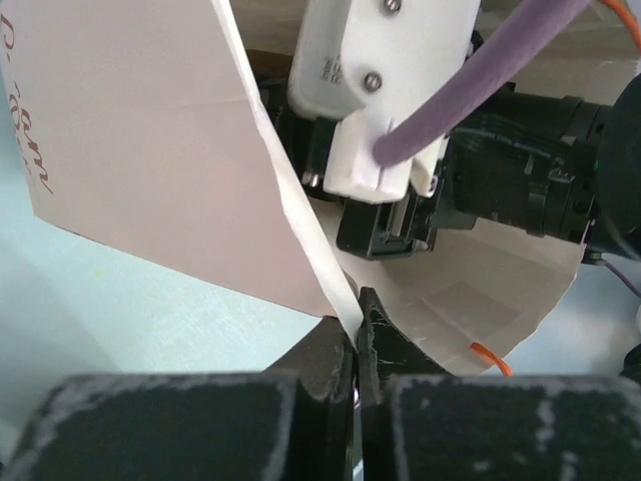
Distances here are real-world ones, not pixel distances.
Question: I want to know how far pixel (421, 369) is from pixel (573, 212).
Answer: 113 mm

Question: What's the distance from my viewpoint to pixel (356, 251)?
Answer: 172 mm

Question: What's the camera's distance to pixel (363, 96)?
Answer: 109 mm

